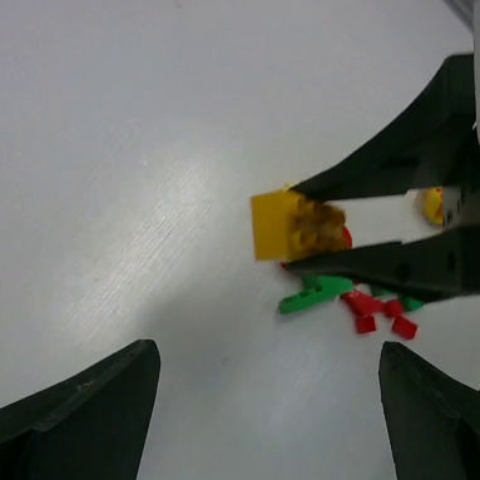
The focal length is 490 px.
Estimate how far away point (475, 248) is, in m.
0.157
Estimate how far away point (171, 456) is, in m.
0.386
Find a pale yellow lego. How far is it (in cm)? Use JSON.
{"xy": [295, 227], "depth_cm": 22.9}
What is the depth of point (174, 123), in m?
0.420
